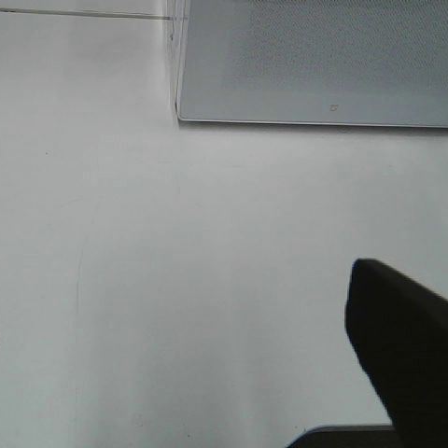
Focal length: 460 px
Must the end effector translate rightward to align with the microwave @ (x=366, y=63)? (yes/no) Yes.
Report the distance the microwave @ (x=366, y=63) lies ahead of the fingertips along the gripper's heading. 39.5 cm.
